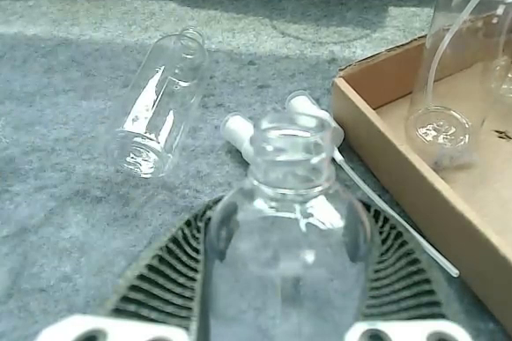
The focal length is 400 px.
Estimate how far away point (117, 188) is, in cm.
22.7
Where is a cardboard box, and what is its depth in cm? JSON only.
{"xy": [492, 215], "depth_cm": 20.3}
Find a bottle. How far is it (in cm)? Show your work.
Position in the image: (485, 10)
Endpoints: (433, 17), (511, 49)
Span in pixels = sqrt((511 - 433)^2 + (49 - 17)^2) = 84 px
Physical span ≈ 3.8 cm
Depth = focal length * physical span / span in pixels = 400 * 3.8 / 84 = 18.1 cm
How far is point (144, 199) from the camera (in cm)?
22.2
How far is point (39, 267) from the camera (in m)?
0.20
